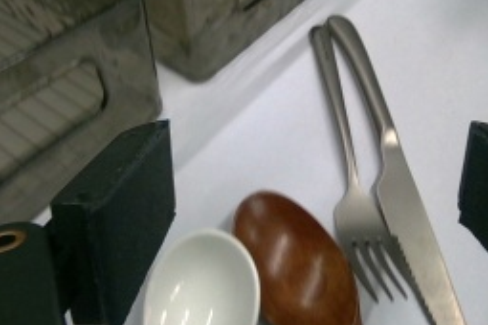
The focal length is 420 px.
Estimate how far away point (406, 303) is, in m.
0.174
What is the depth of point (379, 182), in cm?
20.9
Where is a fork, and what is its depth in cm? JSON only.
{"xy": [364, 238], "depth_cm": 18.8}
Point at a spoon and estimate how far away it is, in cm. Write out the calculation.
Pixel: (310, 304)
Opposite edges: (261, 288), (344, 259)
Apparent span = √((344 - 261)² + (288 - 259)²) = 88 px
Real span ≈ 3.6 cm
Distance = focal length × real span / apparent span = 420 × 3.6 / 88 = 17.2 cm
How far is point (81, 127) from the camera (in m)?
0.180
